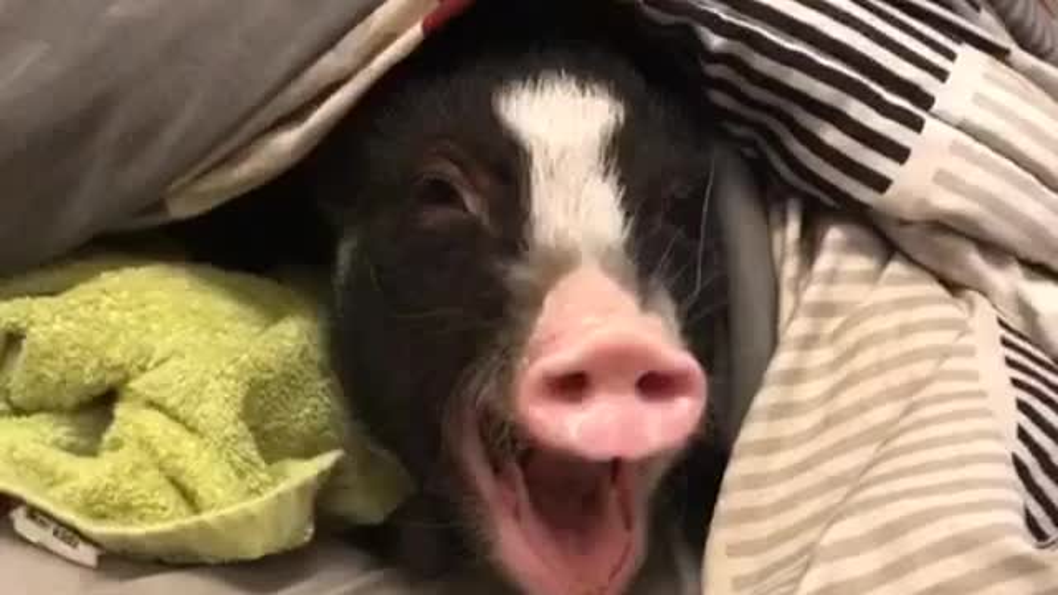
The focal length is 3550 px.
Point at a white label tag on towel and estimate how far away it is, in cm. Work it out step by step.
Position in the image: (53, 536)
Edges: (12, 513), (98, 562)
Span in the image = sqrt((98 - 12)^2 + (562 - 513)^2) = 99 px
Real span ≈ 2.3 cm
Distance from the camera = focal length * real span / span in the image = 3550 * 2.3 / 99 = 82.5 cm
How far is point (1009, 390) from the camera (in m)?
0.82
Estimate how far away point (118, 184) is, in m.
0.86
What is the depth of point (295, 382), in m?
0.86
